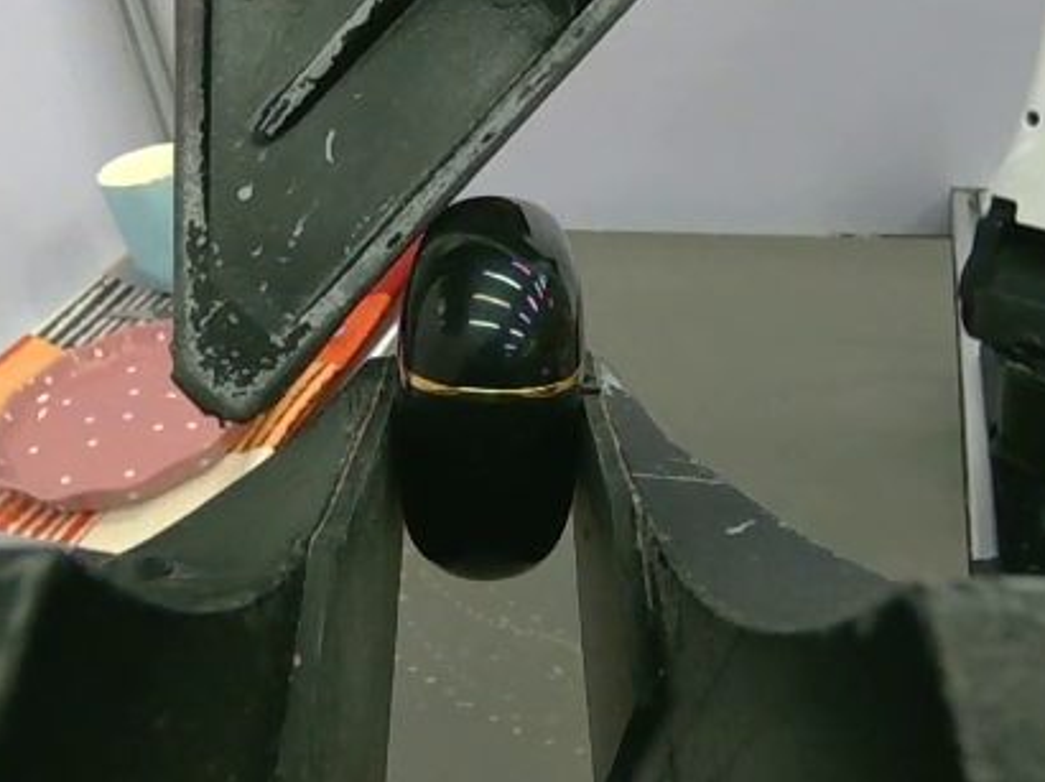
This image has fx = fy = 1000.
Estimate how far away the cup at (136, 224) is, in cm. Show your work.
True size ≈ 10.8 cm
Endpoints: (134, 152), (139, 279)
Size in the image = √((139 - 134)² + (279 - 152)²) = 127 px
Depth = focal length · true size / size in the image = 1000 · 10.8 / 127 = 85.0 cm
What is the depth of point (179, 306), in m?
0.123
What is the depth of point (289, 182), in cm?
12.5
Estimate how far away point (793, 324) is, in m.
0.671
